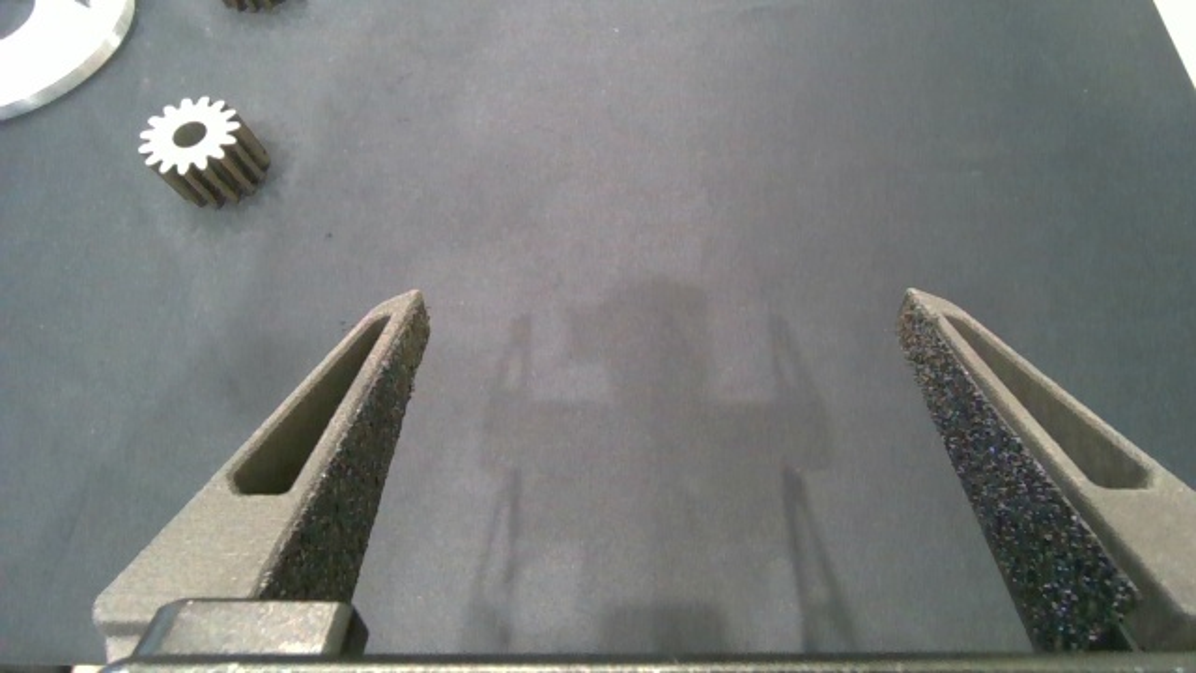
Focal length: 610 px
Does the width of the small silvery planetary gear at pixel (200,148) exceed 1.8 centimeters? Yep.
